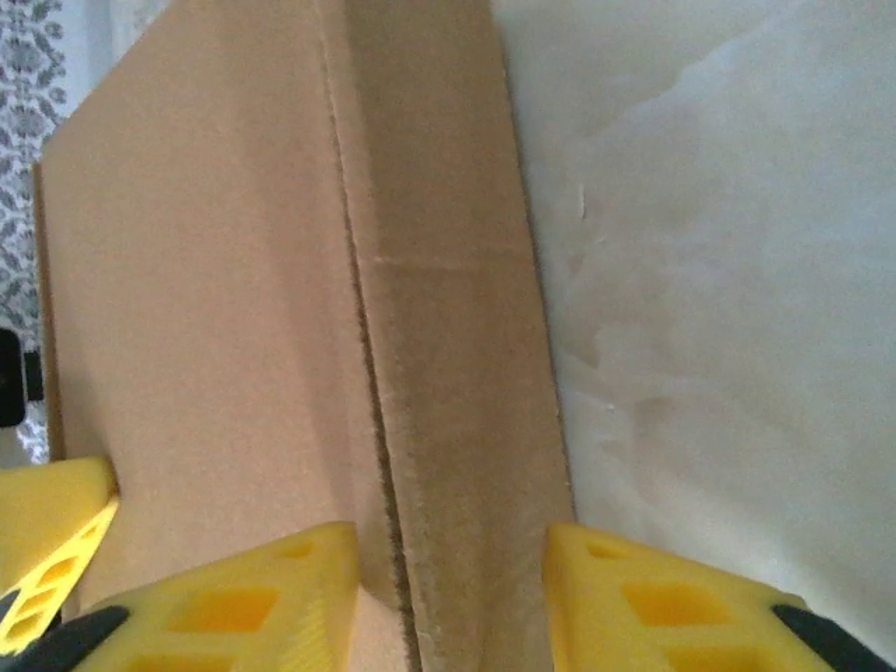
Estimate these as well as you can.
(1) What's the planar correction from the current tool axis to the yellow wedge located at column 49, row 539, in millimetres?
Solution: Left 109 mm, then down 40 mm.
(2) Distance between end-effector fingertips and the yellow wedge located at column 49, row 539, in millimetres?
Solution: About 123 mm.
